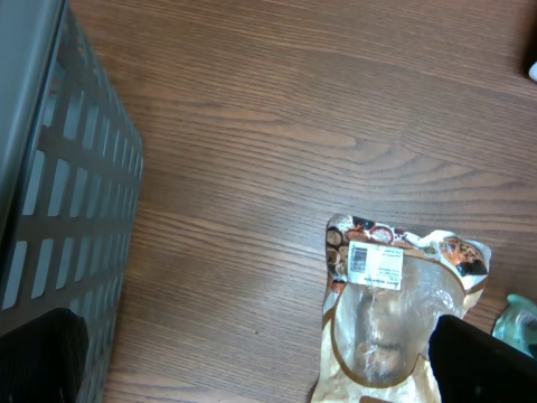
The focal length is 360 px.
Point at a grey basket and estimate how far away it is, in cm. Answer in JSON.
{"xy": [19, 141], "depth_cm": 10.5}
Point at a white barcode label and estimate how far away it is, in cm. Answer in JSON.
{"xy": [374, 259], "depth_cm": 34.0}
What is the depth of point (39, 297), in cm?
15.1
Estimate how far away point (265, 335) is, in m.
0.366
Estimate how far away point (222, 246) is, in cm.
37.2
